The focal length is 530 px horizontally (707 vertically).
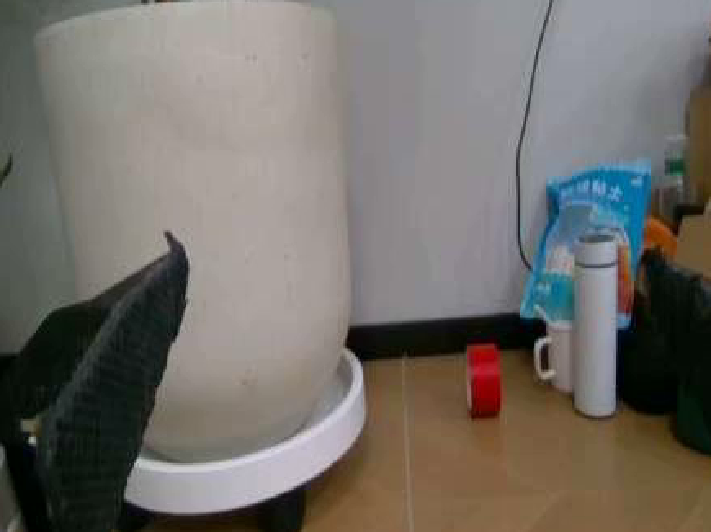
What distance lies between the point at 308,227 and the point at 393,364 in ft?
1.722

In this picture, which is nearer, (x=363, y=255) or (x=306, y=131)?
(x=306, y=131)

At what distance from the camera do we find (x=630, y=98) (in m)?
1.049

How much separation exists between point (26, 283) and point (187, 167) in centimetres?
83.8

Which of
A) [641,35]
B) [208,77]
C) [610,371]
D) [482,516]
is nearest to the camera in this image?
[208,77]

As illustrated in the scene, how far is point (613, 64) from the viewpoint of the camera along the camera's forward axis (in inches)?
41.04

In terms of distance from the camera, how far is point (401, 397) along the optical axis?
99.7 cm

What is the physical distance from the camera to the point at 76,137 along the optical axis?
60.7cm

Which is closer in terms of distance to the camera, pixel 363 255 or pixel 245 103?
pixel 245 103

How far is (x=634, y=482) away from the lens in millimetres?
719

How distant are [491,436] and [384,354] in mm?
341

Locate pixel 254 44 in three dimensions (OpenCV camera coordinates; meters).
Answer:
(-0.112, -0.186, 0.590)

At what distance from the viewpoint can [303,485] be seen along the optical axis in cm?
71.0

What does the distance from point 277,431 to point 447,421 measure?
1.141ft

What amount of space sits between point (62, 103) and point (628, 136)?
1000mm

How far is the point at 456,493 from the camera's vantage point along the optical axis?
742mm

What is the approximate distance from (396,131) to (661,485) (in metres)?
0.666

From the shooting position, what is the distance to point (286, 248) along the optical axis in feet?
2.091

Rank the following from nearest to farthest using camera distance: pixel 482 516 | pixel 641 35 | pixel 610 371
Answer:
pixel 482 516 < pixel 610 371 < pixel 641 35

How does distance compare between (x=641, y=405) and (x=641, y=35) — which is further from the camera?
(x=641, y=35)

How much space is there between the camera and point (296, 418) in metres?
0.705

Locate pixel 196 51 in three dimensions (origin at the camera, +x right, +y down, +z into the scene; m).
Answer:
(-0.170, -0.174, 0.569)

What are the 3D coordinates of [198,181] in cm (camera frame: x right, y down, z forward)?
(-17.3, -7.0, 58.8)
